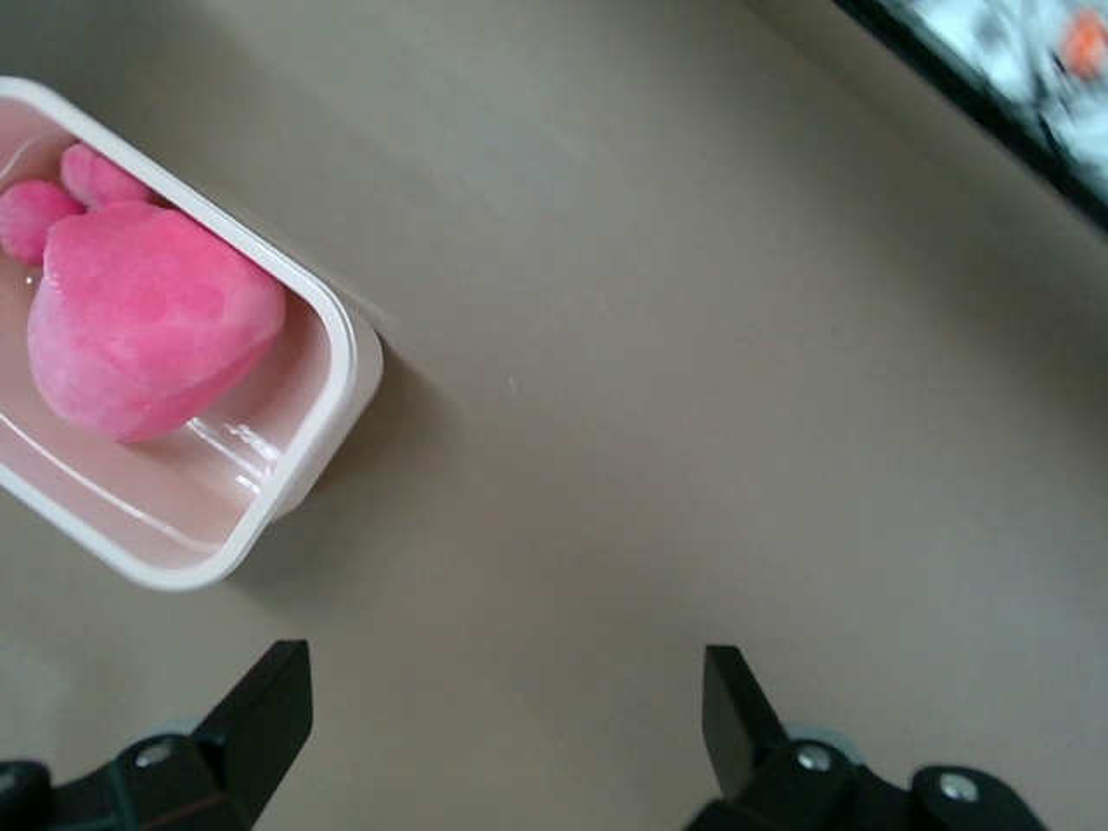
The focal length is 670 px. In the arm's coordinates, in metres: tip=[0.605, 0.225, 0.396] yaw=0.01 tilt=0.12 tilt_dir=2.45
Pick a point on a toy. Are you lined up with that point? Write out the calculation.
Toy: at (151, 315)
Spot straight below the gripper: (584, 470)
Offset right in the picture ≈ -0.276 m
Offset up in the picture ≈ 0.120 m
Picture right, in the arm's axes = (cos(yaw), sin(yaw)) = (cos(0.01), sin(0.01)) = (1.000, 0.010)
Picture up, in the arm's axes = (-sin(yaw), cos(yaw)) = (-0.010, 1.000)
Move = offset right × picture right + offset up × picture up = -0.276 × (1.000, 0.010) + 0.120 × (-0.010, 1.000) = (-0.277, 0.117) m
New position = tip + move = (0.605, 0.225) + (-0.277, 0.117) = (0.328, 0.342) m
Distance to move = √((-0.277)² + 0.117²) = 0.301 m
Lined up (within 0.02 m)? 0.301 ≥ 0.02, so no
